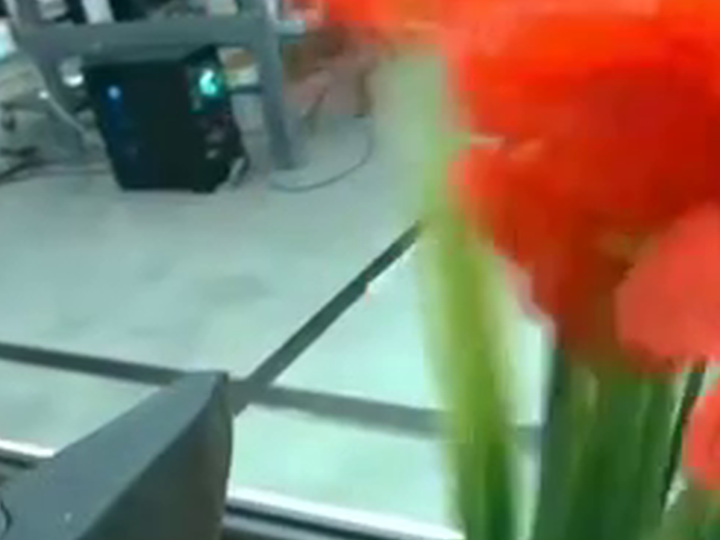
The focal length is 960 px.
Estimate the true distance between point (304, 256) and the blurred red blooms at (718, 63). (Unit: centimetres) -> Around 271.8 cm.
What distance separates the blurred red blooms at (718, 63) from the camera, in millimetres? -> Around 79 mm.
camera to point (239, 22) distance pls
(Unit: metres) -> Around 3.317 m.
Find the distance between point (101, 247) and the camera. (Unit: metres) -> Around 3.156 m.
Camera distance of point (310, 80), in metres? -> Around 3.812 m.
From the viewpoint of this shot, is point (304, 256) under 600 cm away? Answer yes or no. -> Yes.
